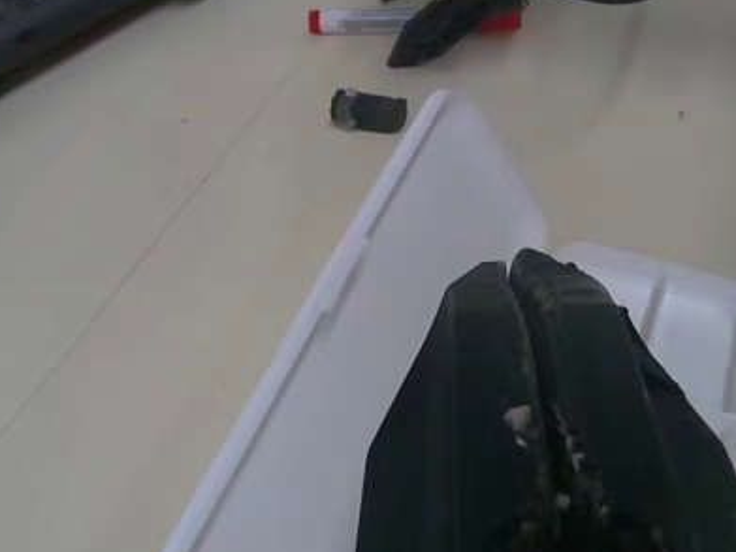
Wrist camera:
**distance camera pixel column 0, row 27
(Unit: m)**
0.438

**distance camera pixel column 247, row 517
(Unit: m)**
0.200

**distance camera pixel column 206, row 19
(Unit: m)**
0.482

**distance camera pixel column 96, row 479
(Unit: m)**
0.303

